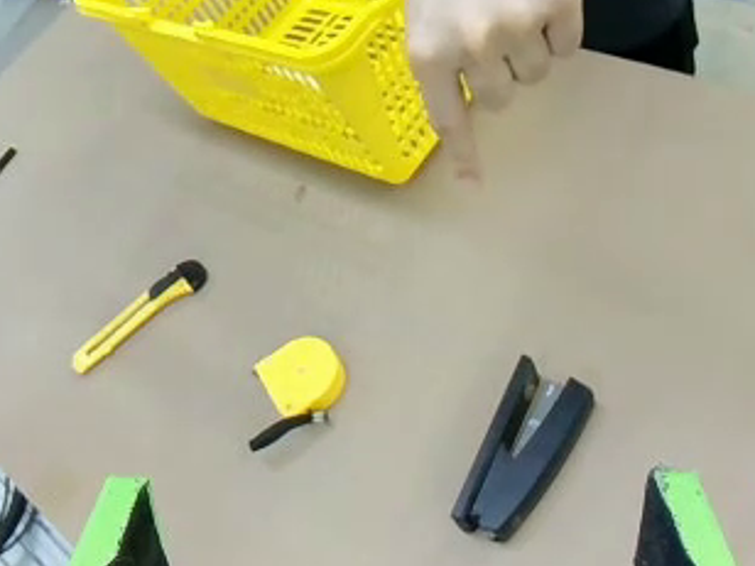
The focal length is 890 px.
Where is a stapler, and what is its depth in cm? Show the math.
Pixel: (540, 417)
Opposite edges: (485, 438), (556, 472)
Apparent span = √((556 − 485)² + (472 − 438)²) = 79 px
Physical span ≈ 4.9 cm
Depth = focal length × physical span ÷ apparent span = 890 × 4.9 ÷ 79 = 55.2 cm
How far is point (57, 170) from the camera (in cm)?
94.6
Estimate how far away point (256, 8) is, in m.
0.92
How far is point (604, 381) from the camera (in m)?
0.58
